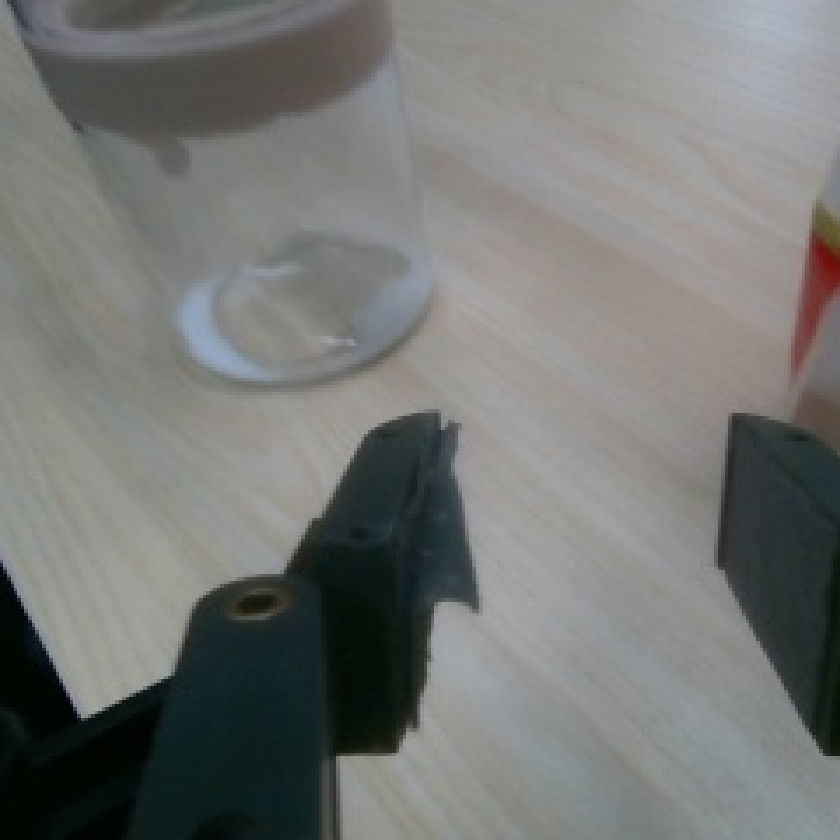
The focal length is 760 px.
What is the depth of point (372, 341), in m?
0.218
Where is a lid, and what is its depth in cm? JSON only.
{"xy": [162, 68], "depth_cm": 14.9}
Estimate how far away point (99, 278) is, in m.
0.258
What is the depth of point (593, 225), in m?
0.261
